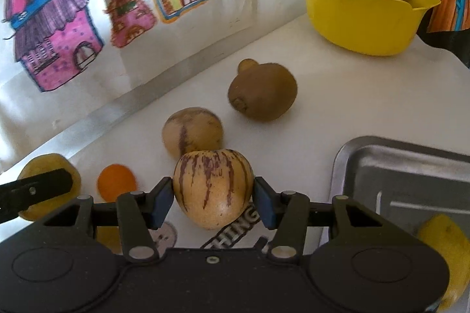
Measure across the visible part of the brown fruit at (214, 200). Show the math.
Physical span: about 4.3 cm
Edge pixels: (211, 151), (217, 229)
Span in the image = sqrt((217 - 211)^2 + (229 - 151)^2) = 78 px
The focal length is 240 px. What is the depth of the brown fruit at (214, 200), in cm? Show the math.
Depth = focal length * physical span / span in the image = 240 * 4.3 / 78 = 13.2 cm
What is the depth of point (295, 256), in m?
0.05
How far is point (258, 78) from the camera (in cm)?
20.5
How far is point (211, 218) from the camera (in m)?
0.12
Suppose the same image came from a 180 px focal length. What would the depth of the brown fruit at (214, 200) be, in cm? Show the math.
Depth = focal length * physical span / span in the image = 180 * 4.3 / 78 = 9.9 cm
